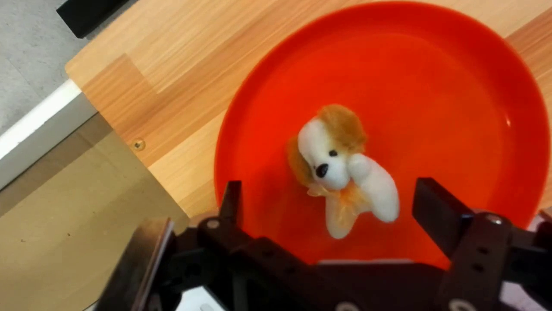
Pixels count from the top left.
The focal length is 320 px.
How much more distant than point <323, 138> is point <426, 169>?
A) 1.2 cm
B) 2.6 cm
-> B) 2.6 cm
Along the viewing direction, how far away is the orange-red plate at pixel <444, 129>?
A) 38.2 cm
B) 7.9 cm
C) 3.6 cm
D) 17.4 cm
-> D) 17.4 cm
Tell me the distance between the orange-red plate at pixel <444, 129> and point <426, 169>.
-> 2.4 cm
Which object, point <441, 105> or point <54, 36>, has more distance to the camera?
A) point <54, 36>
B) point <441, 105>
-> A) point <54, 36>
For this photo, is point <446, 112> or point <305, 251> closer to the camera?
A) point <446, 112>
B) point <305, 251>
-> A) point <446, 112>
